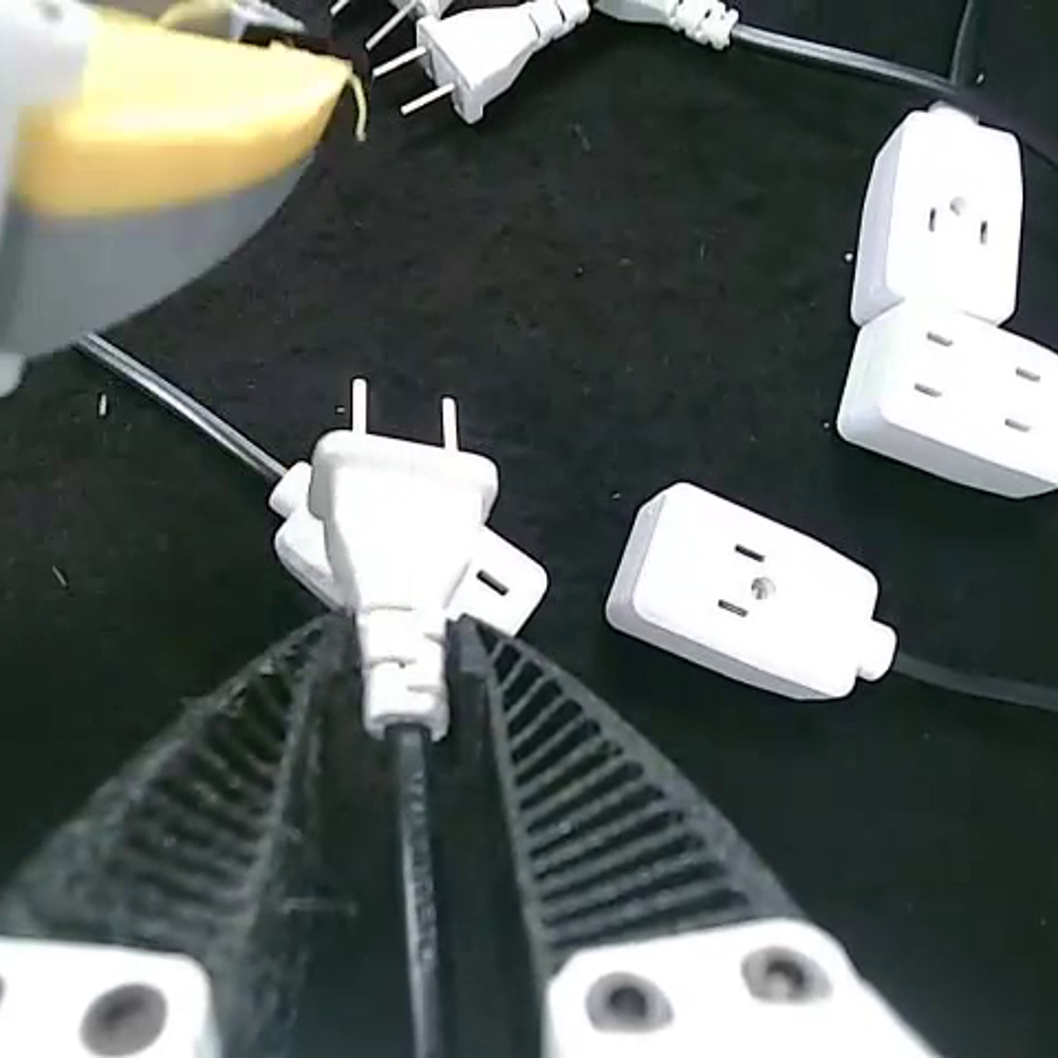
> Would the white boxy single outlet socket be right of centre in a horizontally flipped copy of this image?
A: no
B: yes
A: no
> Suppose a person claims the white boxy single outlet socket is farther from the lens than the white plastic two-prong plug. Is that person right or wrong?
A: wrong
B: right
B: right
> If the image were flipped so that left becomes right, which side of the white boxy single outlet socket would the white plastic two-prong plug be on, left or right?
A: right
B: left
A: right
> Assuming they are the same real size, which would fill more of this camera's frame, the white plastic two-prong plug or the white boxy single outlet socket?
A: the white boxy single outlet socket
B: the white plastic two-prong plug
B: the white plastic two-prong plug
